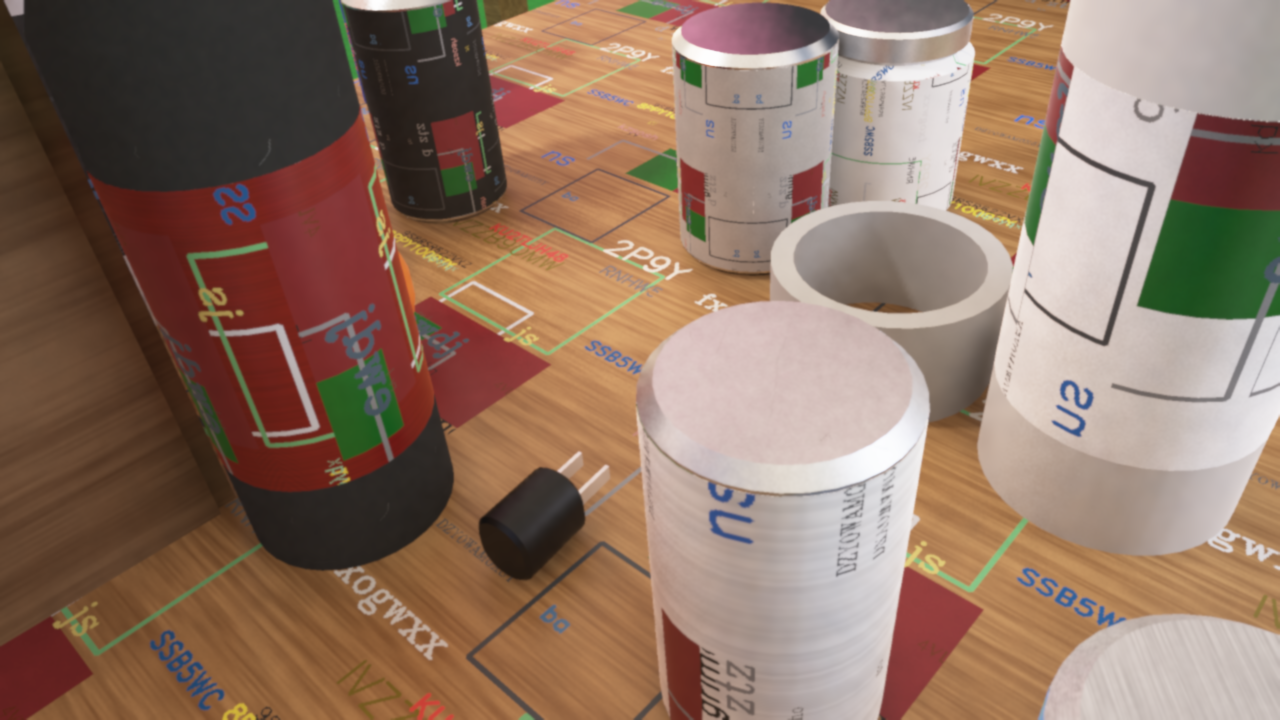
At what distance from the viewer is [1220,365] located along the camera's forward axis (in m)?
0.270

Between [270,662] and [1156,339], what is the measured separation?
0.287 meters

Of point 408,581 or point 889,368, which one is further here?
point 408,581

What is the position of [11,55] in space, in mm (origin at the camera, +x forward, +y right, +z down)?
(259, -170, -82)

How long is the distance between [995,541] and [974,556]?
0.42 inches

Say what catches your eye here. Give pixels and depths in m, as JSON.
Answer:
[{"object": "jar", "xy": [899, 99], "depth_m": 0.440}, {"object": "plug", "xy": [537, 518], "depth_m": 0.318}]

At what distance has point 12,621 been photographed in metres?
0.321

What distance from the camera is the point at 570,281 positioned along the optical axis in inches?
18.66

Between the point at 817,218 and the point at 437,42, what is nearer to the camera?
the point at 817,218

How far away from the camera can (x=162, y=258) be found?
26.0 cm

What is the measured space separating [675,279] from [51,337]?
267mm

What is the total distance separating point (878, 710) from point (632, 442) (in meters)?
0.145

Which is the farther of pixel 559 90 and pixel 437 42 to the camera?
pixel 559 90

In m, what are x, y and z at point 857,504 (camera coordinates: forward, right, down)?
(0.198, 0.045, 0.030)

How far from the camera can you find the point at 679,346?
22.7cm

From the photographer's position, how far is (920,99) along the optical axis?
1.445 feet

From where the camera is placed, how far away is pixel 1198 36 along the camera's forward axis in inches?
8.82

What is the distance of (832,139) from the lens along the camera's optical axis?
46.8cm
